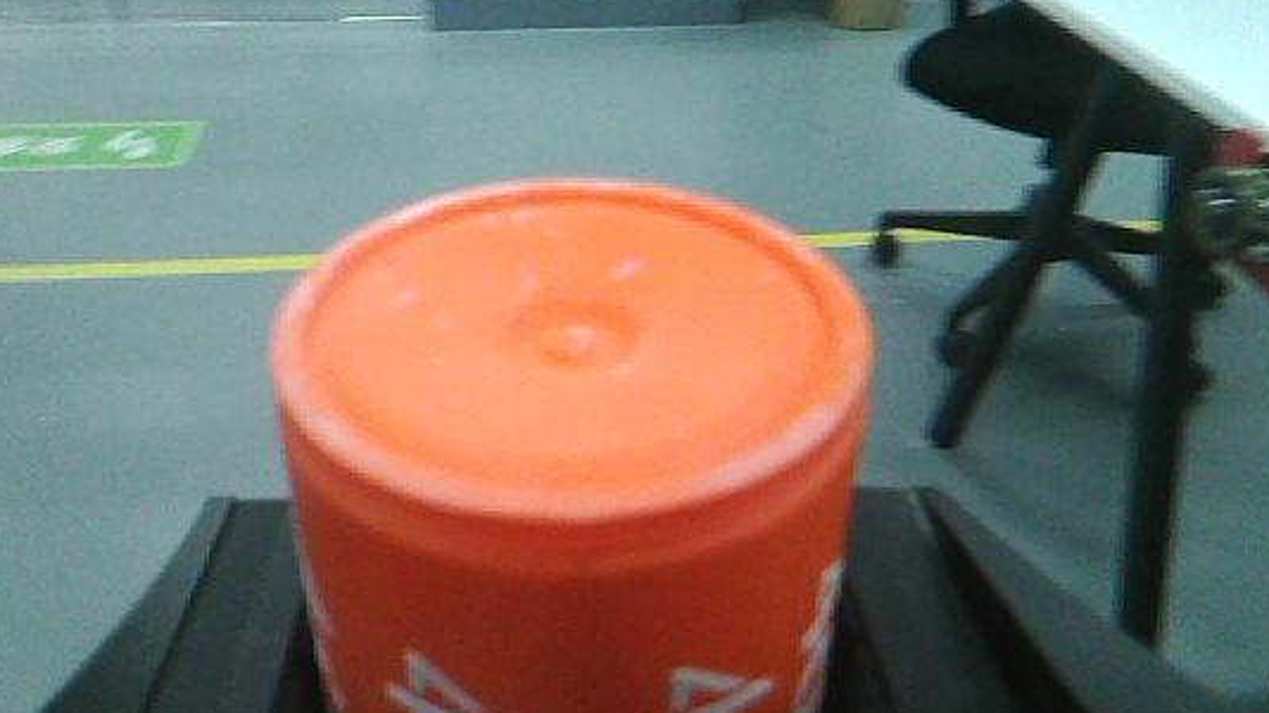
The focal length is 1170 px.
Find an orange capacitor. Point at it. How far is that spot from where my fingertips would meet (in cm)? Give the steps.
Where the fingertips would meet: pixel (560, 543), depth ~ 12.0 cm
Orange capacitor: pixel (571, 398), depth ~ 8.0 cm
Forward = object depth - fingertip depth = 8.0 - 12.0 = -4.0 cm
Right of the fingertips ~ 0.1 cm
Down from the fingertips ~ -2.0 cm
Distance = sqrt(forward**2 + right**2 + down**2) = sqrt((-4.0)**2 + 0.1**2 + (-2.0)**2) = 4.5 cm
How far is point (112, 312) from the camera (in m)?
2.052
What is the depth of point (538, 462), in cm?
7.5
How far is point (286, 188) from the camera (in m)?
2.526
